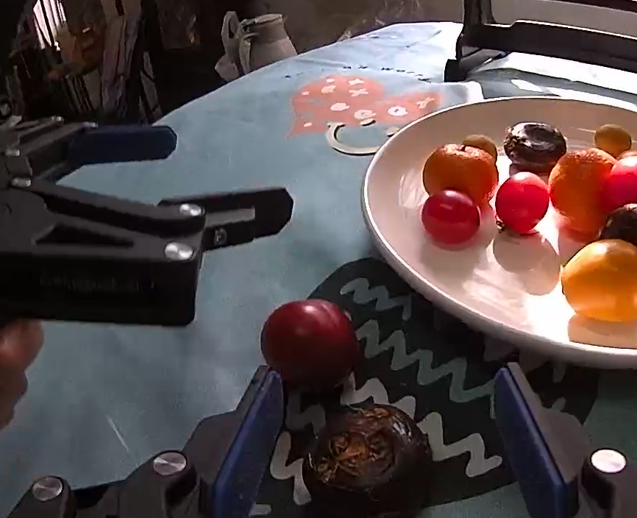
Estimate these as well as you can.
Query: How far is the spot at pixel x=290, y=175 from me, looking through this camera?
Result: 34.1 centimeters.
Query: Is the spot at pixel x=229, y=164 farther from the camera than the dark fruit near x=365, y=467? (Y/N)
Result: Y.
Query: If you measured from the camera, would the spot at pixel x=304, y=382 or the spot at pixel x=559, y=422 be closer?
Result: The spot at pixel x=559, y=422.
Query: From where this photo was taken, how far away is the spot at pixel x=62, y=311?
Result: 10.3 centimeters.
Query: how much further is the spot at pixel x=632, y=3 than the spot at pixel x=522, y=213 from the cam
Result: 11.1 centimeters.
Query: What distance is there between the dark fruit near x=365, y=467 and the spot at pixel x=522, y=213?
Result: 15.4 centimeters.
